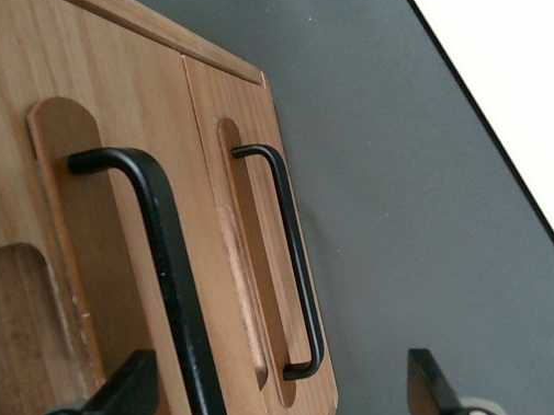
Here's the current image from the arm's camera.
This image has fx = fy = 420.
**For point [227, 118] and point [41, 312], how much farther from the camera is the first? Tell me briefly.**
It's 6.5 inches deeper.

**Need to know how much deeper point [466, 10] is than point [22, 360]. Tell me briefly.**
Around 8.6 inches, I think.

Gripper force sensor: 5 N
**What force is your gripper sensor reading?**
5 N

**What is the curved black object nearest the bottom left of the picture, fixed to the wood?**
It is a black handle.

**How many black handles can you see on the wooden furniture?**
There are two black handles.

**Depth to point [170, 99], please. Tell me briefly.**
About 9.3 inches from the camera.

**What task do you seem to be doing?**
I seem to be reaching for a cabinet to open or close it.

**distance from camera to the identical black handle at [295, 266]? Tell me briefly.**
Its depth is about 11.5 inches.

